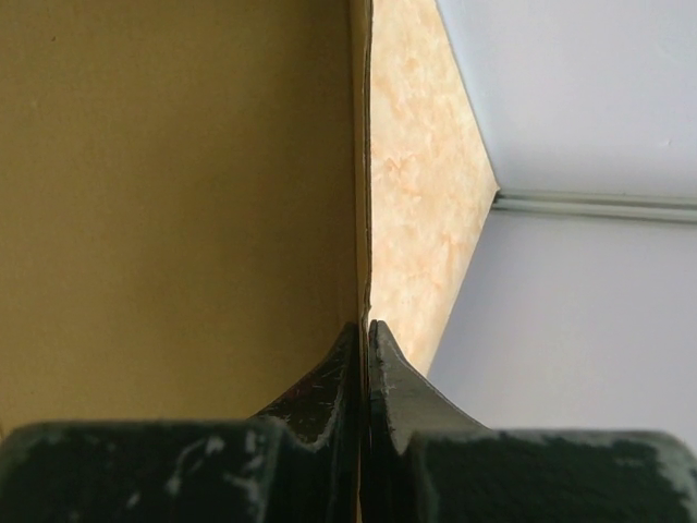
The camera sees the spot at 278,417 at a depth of 7.7 centimetres.
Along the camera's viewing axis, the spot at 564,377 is 56.3 centimetres out.
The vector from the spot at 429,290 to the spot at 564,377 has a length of 20.3 centimetres.
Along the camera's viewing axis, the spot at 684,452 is 3.1 centimetres out.
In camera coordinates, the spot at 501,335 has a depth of 63.1 centimetres.
